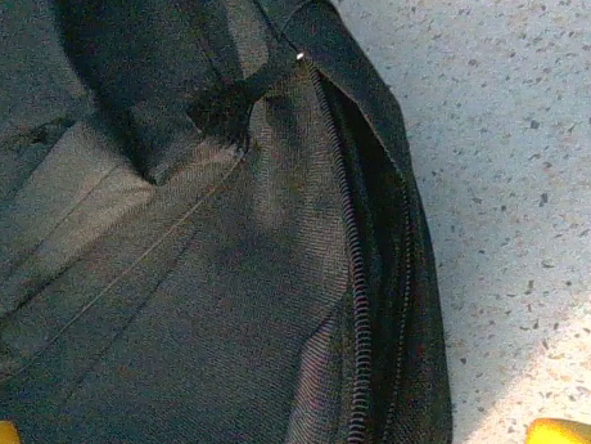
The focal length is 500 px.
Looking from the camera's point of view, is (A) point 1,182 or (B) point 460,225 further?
(A) point 1,182

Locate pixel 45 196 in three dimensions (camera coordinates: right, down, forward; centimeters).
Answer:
(-11.8, -1.2, 23.2)

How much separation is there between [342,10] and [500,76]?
99 millimetres

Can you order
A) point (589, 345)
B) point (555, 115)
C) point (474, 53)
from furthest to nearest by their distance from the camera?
1. point (474, 53)
2. point (555, 115)
3. point (589, 345)

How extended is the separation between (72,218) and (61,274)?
4.0 cm

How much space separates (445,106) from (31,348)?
0.819ft

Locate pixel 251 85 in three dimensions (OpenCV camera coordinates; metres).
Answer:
(-0.019, -0.057, 0.215)

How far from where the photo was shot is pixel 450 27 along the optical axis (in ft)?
0.804

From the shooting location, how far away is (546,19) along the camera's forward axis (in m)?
0.223

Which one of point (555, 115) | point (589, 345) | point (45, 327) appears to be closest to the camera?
point (589, 345)

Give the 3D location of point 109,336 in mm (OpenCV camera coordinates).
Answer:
(-92, 56, 239)

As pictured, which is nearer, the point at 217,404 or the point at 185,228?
the point at 217,404

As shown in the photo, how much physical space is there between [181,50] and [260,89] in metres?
0.050

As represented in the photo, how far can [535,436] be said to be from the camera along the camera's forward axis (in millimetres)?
90

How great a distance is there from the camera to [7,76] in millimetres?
274

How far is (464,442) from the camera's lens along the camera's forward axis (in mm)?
189

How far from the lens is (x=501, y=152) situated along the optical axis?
0.215m

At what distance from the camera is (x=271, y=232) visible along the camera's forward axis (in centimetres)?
20.1

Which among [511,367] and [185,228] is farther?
[185,228]

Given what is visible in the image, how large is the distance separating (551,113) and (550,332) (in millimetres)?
87

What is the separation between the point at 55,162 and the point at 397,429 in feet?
0.598

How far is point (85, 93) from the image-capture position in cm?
23.4

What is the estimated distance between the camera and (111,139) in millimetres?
220
